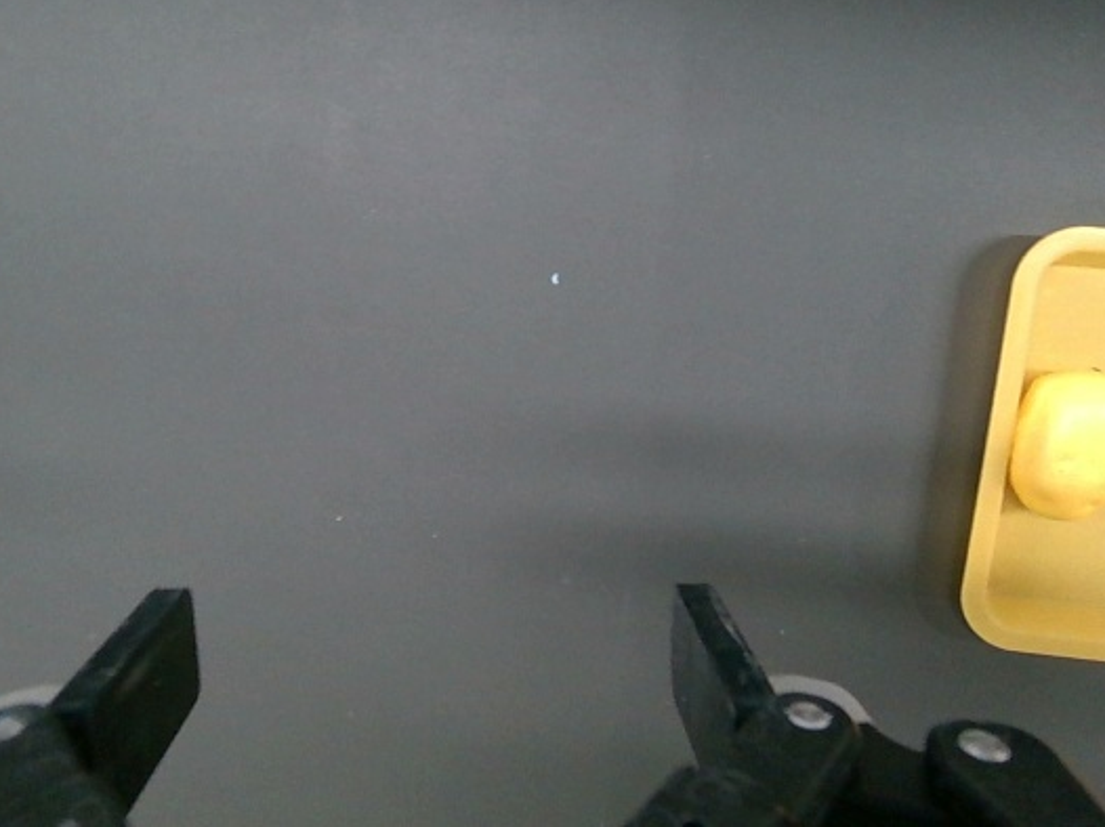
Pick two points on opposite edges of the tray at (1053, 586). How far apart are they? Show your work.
Actual span ≈ 25.8 cm
Edges: (1057, 234), (1057, 653)
Span in the image = 653 − 234 = 419 px
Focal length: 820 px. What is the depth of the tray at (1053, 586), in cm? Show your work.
Distance = focal length × actual span / span in the image = 820 × 25.8 / 419 = 50.5 cm
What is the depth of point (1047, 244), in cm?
46.7
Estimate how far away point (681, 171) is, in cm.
50.8
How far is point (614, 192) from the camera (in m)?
0.51
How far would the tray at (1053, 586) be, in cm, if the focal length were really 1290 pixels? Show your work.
Distance = focal length × actual span / span in the image = 1290 × 25.8 / 419 = 79.4 cm
